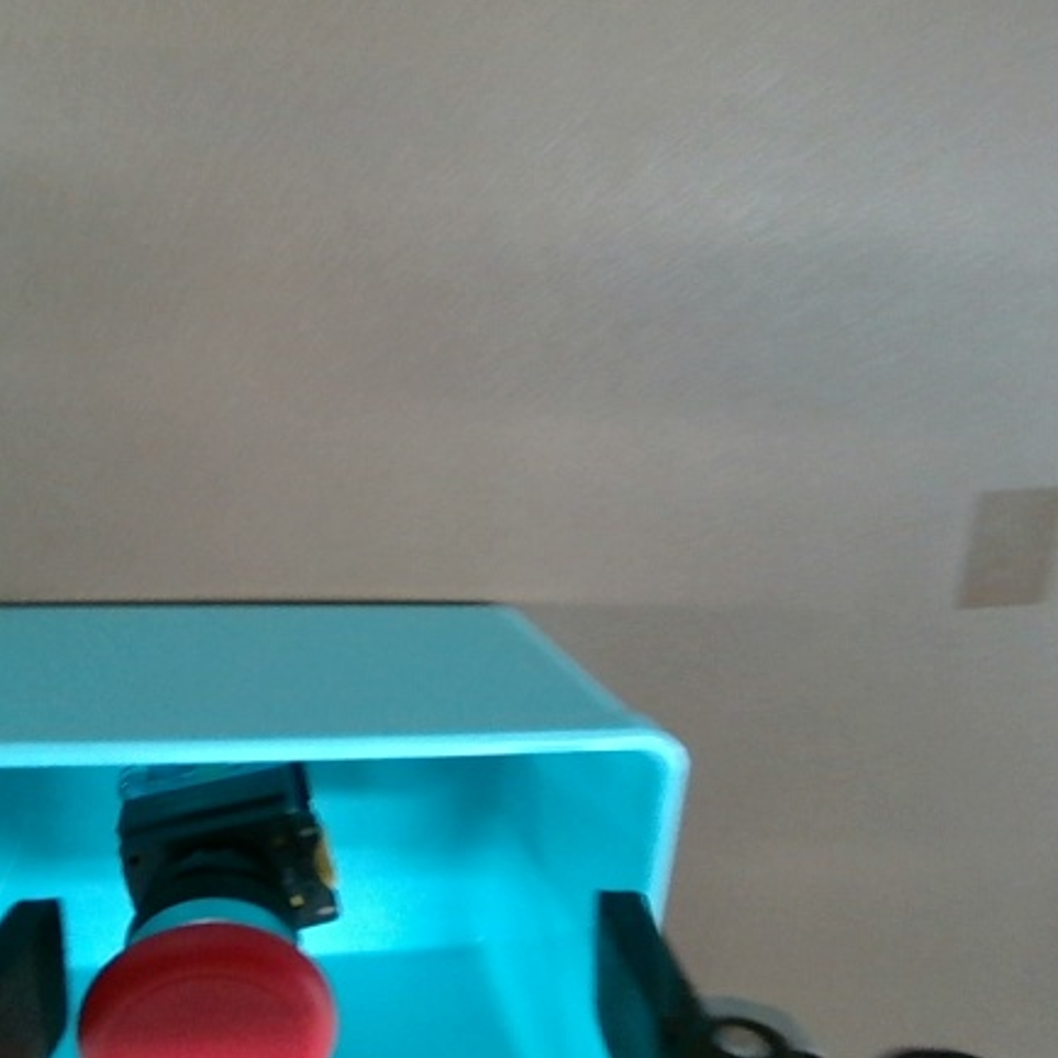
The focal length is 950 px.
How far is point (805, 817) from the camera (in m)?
0.242
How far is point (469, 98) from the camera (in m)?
0.176
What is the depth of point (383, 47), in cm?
17.1
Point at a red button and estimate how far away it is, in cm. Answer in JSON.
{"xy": [210, 1020], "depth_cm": 13.9}
